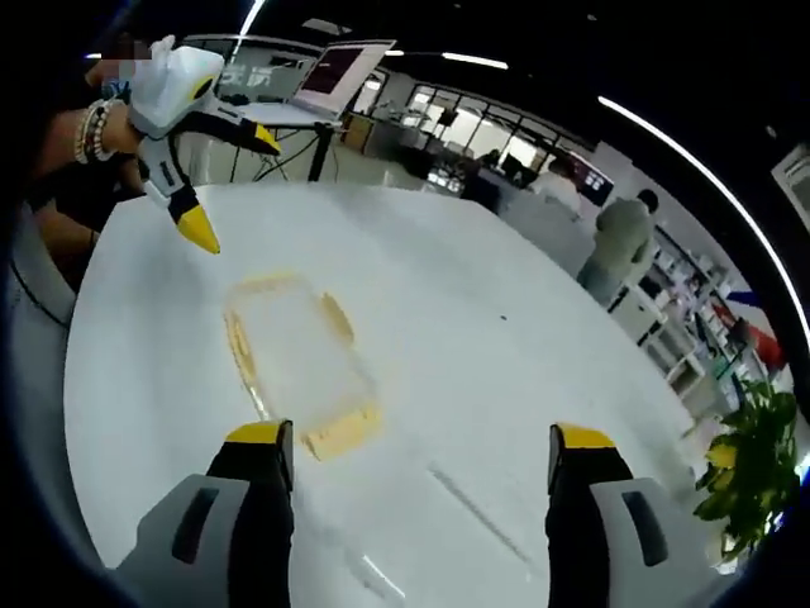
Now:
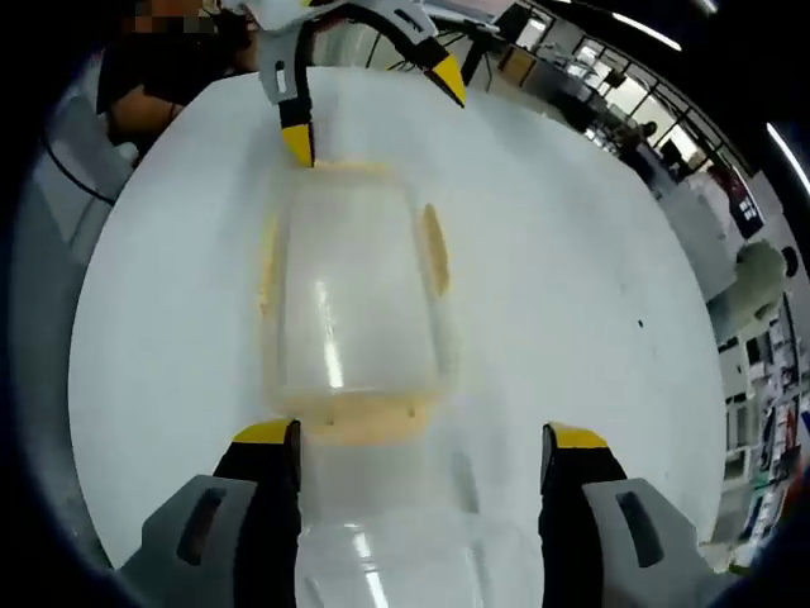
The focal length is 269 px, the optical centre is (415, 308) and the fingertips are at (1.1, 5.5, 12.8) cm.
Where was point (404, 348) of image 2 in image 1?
[342, 382]
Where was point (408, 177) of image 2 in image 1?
[303, 274]
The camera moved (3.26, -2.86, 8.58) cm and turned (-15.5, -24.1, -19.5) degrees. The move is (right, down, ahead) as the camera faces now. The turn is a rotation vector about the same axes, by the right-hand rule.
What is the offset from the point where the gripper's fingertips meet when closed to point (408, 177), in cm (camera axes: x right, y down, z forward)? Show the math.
Same point in image 1: (303, 274)
Lens distortion: too large to triangulate
Depth by eye ≈ 21.3 cm
Right of the camera ≈ -0.6 cm
Down from the camera ≈ -11.3 cm
Offset = (right, down, depth) - fingertips = (-0.6, -11.3, 21.3) - (1.1, 5.5, 12.8) = (-1.7, -16.8, 8.5) cm
Between the fingers? no
